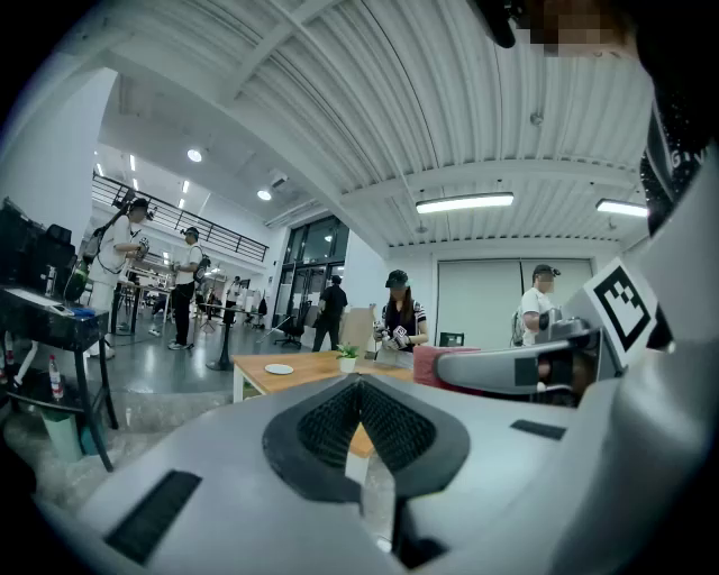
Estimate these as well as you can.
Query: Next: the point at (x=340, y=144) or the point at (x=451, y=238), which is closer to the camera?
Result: point at (x=340, y=144)
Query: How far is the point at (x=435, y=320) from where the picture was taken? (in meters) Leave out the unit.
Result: 3.24
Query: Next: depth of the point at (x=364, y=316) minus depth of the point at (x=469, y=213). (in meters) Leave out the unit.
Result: 1.62
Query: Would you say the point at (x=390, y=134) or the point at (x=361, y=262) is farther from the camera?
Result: point at (x=361, y=262)
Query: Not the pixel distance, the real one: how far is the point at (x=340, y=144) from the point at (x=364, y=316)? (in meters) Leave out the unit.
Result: 3.32
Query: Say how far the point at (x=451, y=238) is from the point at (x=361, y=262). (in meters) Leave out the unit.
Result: 2.23
